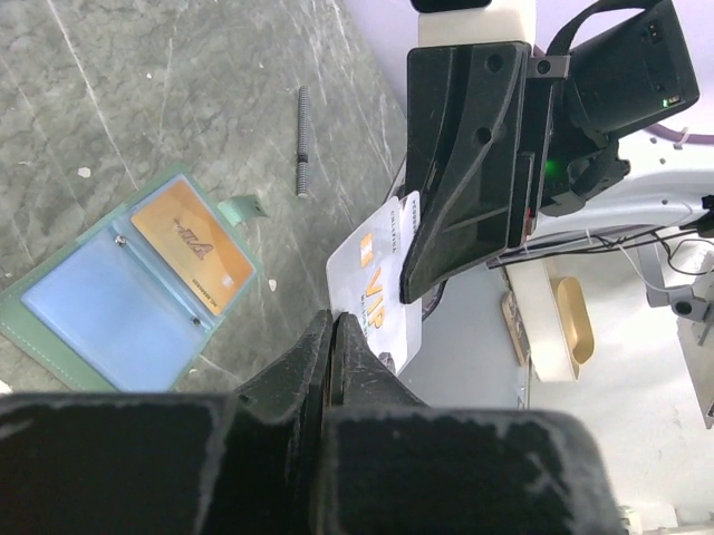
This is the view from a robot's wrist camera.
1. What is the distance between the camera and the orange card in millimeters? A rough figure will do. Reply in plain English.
Roughly 296 millimetres from the viewpoint.
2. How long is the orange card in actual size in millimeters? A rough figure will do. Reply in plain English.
Around 86 millimetres, longest side.
